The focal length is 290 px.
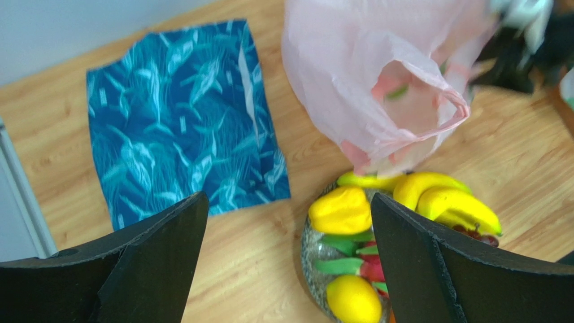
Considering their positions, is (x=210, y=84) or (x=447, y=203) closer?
(x=447, y=203)

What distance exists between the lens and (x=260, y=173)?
458 millimetres

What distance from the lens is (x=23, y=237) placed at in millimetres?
447

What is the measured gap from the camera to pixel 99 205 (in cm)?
46.1

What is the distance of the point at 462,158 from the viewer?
0.524 metres

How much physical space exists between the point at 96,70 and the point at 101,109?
0.239 feet

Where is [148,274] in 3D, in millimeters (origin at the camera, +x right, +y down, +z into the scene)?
(-43, 33, 88)

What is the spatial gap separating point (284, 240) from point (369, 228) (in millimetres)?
137

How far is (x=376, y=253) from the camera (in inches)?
16.16

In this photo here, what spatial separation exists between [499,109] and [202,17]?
22.70 inches

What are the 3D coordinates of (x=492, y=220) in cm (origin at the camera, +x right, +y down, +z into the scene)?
(29.7, 8.3, 42.4)

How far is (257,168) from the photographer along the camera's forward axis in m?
0.456

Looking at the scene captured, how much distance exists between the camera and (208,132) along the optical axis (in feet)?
1.500

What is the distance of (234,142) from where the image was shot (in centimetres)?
46.2

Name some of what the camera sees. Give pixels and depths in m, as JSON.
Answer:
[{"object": "plate", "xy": [306, 245], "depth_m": 0.462}]

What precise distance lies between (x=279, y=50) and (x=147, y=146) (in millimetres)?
281

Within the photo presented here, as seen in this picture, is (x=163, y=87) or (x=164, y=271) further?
(x=163, y=87)

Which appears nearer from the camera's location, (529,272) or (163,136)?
(529,272)
